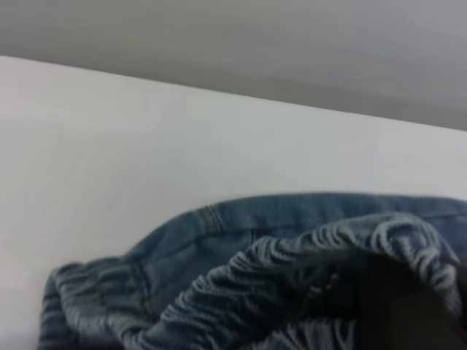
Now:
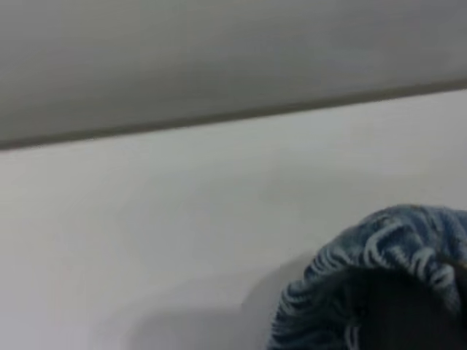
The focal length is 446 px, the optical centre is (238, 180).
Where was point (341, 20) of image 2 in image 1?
[247, 41]
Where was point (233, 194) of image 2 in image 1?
[131, 138]
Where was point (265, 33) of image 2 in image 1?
[187, 31]
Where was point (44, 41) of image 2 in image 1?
out of view
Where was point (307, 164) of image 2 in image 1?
[193, 134]
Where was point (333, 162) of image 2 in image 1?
[213, 138]
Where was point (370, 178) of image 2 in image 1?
[237, 156]
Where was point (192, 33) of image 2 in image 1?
[129, 12]
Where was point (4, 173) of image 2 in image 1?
out of view
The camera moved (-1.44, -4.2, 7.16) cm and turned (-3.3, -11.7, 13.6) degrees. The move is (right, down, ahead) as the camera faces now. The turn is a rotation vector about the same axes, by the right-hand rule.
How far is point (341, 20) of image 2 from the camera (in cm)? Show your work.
Same point in image 1: (247, 41)
Lens distortion: small
With the camera's turn undone = (247, 41) rotated by (3.3, 11.7, -13.6) degrees = (302, 1)
Disparity in x = 302 - 341 = -39 px
Pixels from centre = 302 - 238 = 64 px
Depth = (focal length * move right - pixels from centre * move ahead) / disparity = (446 * (-1.44) - 64 * 7.16) / (-39) = (-642.24 - 458.24) / (-39) = -1100.48 / (-39) = 28.2 cm
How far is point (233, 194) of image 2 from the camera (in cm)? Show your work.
Same point in image 1: (131, 138)
Lens distortion: small
With the camera's turn undone = (131, 138) rotated by (3.3, 11.7, -13.6) degrees = (213, 129)
Disparity in y = 129 - 194 = -65 px
Pixels from centre = 129 - 180 = -51 px
Depth = (focal length * move down - pixels from centre * move ahead) / disparity = (446 * (-4.2) - (-51) * 7.16) / (-65) = (-1873.2 - (-365.16)) / (-65) = -1508.04 / (-65) = 23.2 cm
